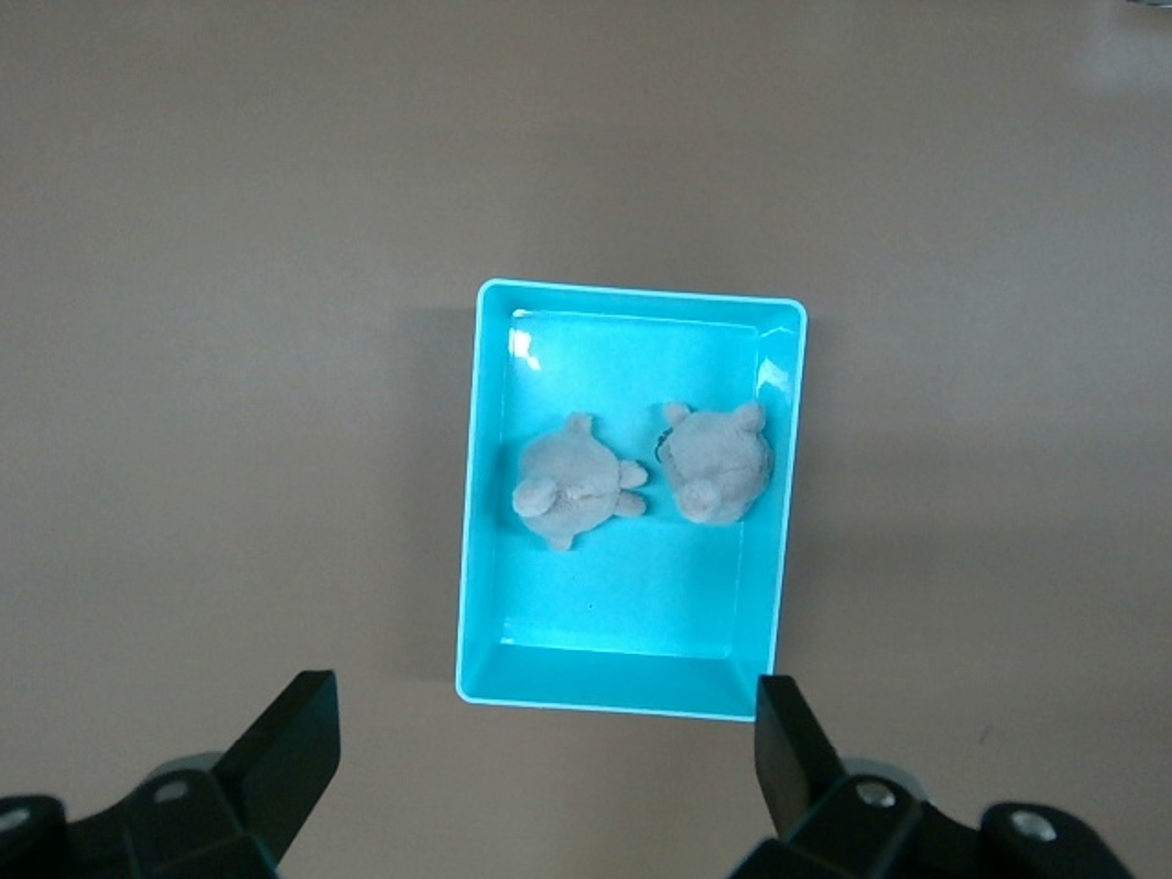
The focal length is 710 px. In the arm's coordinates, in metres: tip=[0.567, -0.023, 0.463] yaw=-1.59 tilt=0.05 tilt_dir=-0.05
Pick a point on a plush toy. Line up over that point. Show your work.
Plush toy: pixel (568, 493)
Where the gripper would land: (579, 504)
Error right in the image ≈ -0.008 m
Error up in the image ≈ 0.009 m
Image right, in the arm's axes = (cos(yaw), sin(yaw)) = (cos(-1.59), sin(-1.59)) = (-0.019, -1.000)
Image up, in the arm's axes = (-sin(yaw), cos(yaw)) = (1.000, -0.019)
Move = error right × image right + error up × image up = -0.008 × (-0.019, -1.000) + 0.009 × (1.000, -0.019) = (0.009, 0.008) m
Goal = tip + move = (0.567, -0.023) + (0.009, 0.008) = (0.576, -0.015) m
Distance to move = √(0.009² + 0.008²) = 0.012 m
Lined up to begin with (within 0.02 m)? 0.012 < 0.02, so yes
